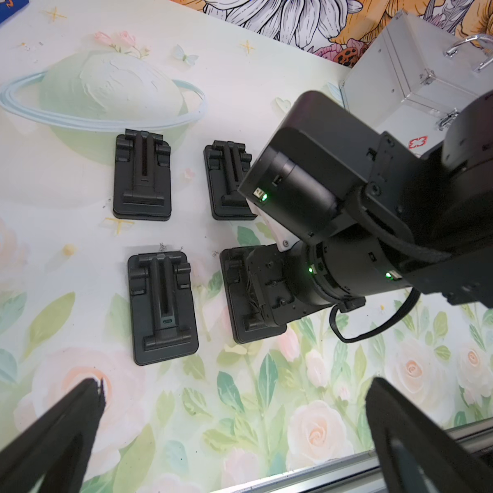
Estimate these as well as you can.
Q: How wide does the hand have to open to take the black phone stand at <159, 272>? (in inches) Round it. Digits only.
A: 3
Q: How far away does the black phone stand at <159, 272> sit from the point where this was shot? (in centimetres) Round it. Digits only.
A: 31
